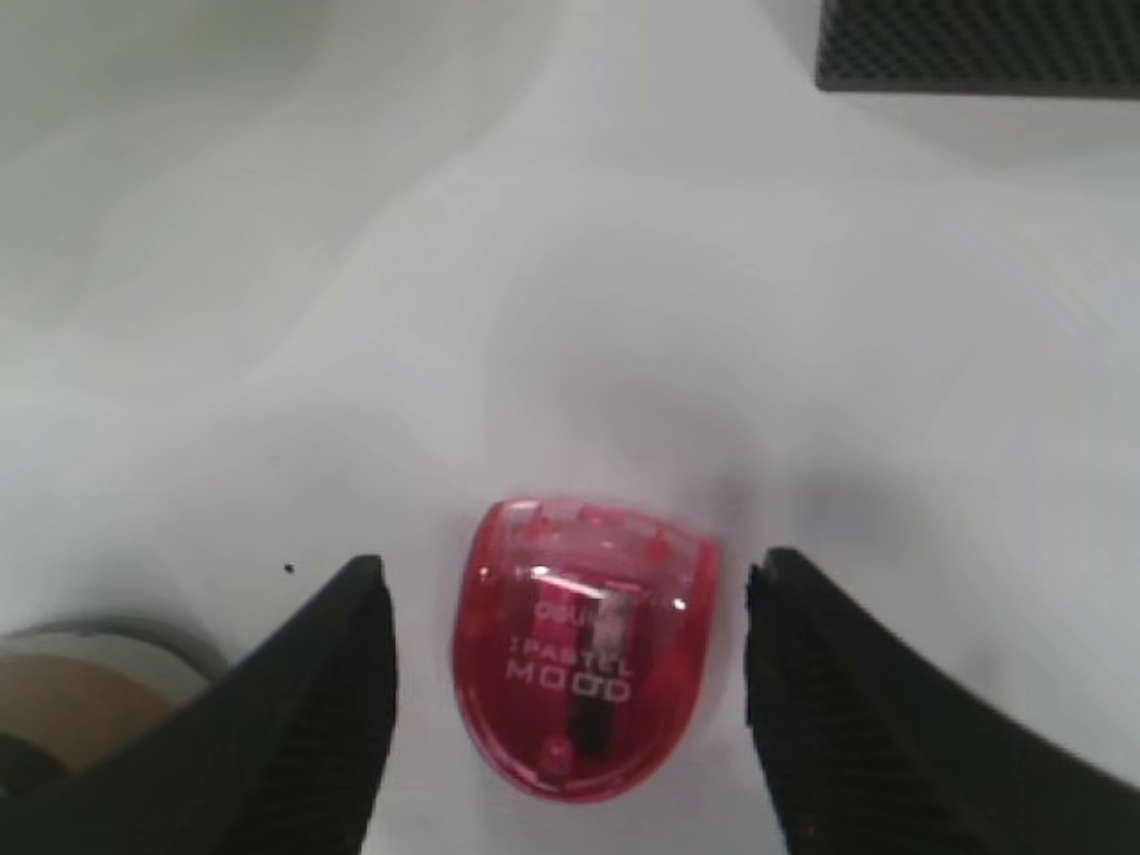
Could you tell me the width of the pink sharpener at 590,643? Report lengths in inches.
Looks like 1.4 inches.
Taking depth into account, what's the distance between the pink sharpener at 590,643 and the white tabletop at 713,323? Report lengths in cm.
About 5.3 centimeters, straight-line.
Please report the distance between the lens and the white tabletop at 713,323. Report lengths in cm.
About 13.9 centimeters.
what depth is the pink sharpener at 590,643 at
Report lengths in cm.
Somewhere near 12.1 centimeters.
